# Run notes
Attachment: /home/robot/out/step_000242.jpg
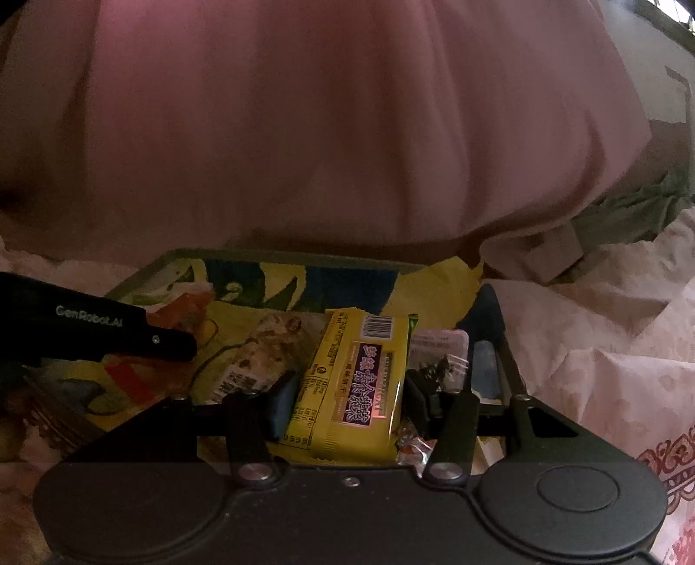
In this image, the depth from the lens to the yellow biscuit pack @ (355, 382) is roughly 13 cm.
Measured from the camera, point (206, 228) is 47 cm away.
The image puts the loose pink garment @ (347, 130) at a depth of 35 cm.
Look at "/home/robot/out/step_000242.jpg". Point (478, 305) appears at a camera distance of 27 cm.
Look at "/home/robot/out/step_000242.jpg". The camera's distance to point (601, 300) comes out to 27 cm.
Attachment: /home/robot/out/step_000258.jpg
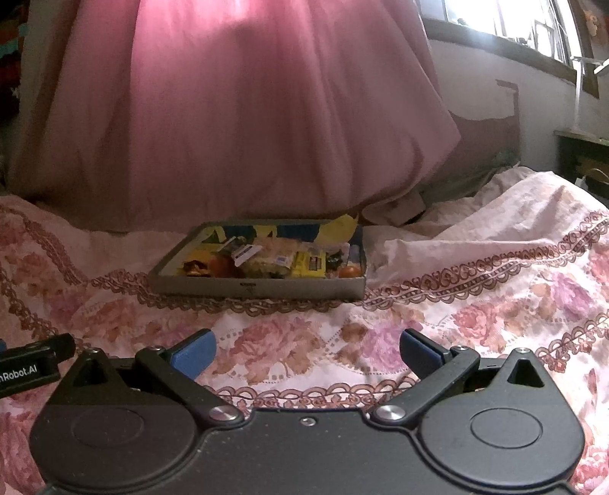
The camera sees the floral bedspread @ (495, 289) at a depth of 36 cm.
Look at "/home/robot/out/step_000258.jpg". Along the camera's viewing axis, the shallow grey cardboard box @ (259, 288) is 41 cm out.
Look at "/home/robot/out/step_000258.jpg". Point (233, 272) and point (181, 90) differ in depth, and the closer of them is point (233, 272).
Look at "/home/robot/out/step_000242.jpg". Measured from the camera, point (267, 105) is 40 cm away.
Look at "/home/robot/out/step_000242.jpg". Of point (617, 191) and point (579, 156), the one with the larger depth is point (617, 191).
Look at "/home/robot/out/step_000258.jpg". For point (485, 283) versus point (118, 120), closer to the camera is point (485, 283).
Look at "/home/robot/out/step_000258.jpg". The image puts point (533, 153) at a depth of 69 cm.
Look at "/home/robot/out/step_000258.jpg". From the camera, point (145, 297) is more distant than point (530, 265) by 10 cm.
